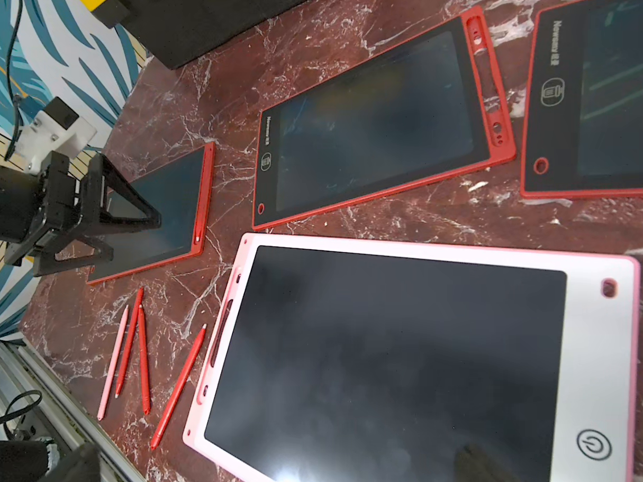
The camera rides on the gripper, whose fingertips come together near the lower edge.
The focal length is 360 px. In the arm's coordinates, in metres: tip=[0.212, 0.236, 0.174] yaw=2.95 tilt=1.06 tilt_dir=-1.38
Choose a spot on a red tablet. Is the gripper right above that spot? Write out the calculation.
Red tablet: pixel (390, 127)
Going straight down, the gripper lands at: (420, 461)
Error right in the image ≈ 0.017 m (measured in the arm's xy plane; from this camera angle, the point appears left of the landing spot)
Error up in the image ≈ 0.236 m
Image right, in the arm's axes = (cos(yaw), sin(yaw)) = (cos(2.95), sin(2.95)) = (-0.982, 0.190)
Image up, in the arm's axes = (-sin(yaw), cos(yaw)) = (-0.190, -0.982)
Move = error right · image right + error up · image up = 0.017 · (-0.982, 0.190) + 0.236 · (-0.190, -0.982) = (-0.062, -0.229) m
Goal = tip + move = (0.212, 0.236) + (-0.062, -0.229) = (0.150, 0.007) m
Length of the move = √((-0.062)² + (-0.229)²) = 0.237 m
Lined up (within 0.02 m)? 0.237 ≥ 0.02, so no
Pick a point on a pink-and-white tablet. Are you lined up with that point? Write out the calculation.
Pink-and-white tablet: pixel (387, 352)
Going straight down, the gripper lands at: (420, 461)
Error right in the image ≈ -0.011 m
Error up in the image ≈ 0.061 m
Image right, in the arm's axes = (cos(yaw), sin(yaw)) = (cos(2.95), sin(2.95)) = (-0.982, 0.190)
Image up, in the arm's axes = (-sin(yaw), cos(yaw)) = (-0.190, -0.982)
Move = error right · image right + error up · image up = -0.011 · (-0.982, 0.190) + 0.061 · (-0.190, -0.982) = (-0.001, -0.062) m
Goal = tip + move = (0.212, 0.236) + (-0.001, -0.062) = (0.211, 0.174) m
Length of the move = √((-0.001)² + (-0.062)²) = 0.062 m
Lined up (within 0.02 m)? 0.062 ≥ 0.02, so no
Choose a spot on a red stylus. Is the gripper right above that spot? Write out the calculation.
Red stylus: pixel (196, 346)
Going straight down, the gripper lands at: (420, 461)
Error right in the image ≈ -0.192 m
Error up in the image ≈ 0.089 m
Image right, in the arm's axes = (cos(yaw), sin(yaw)) = (cos(2.95), sin(2.95)) = (-0.982, 0.190)
Image up, in the arm's axes = (-sin(yaw), cos(yaw)) = (-0.190, -0.982)
Move = error right · image right + error up · image up = -0.192 · (-0.982, 0.190) + 0.089 · (-0.190, -0.982) = (0.172, -0.124) m
Goal = tip + move = (0.212, 0.236) + (0.172, -0.124) = (0.384, 0.112) m
Length of the move = √(0.172² + (-0.124)²) = 0.212 m
Lined up (within 0.02 m)? 0.212 ≥ 0.02, so no
